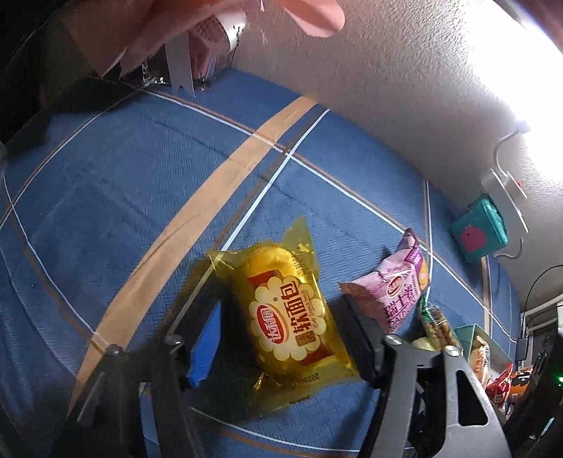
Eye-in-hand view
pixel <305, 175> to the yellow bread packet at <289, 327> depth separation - 10.4 centimetres
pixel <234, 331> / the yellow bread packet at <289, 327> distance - 4.8 centimetres
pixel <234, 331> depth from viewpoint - 12.7 centimetres
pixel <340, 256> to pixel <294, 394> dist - 11.4 centimetres
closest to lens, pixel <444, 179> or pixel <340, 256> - Pixel <340, 256>
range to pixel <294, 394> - 9.6 centimetres
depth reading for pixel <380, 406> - 4.6 centimetres
